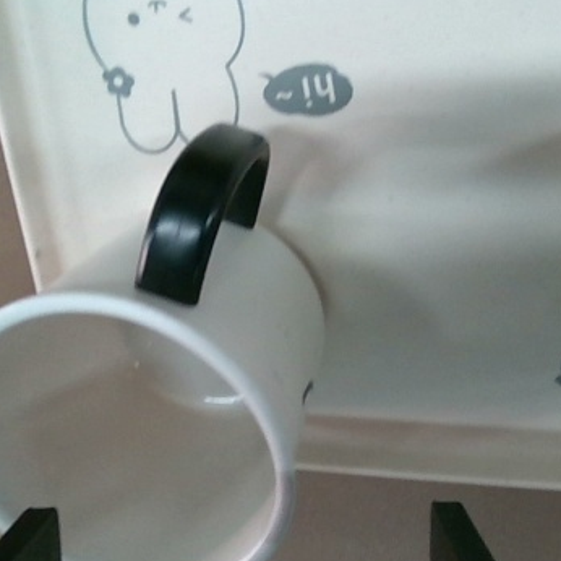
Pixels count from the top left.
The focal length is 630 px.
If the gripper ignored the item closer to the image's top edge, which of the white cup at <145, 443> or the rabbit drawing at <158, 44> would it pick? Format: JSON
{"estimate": "the white cup"}
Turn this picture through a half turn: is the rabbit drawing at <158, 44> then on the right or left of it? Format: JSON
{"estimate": "right"}
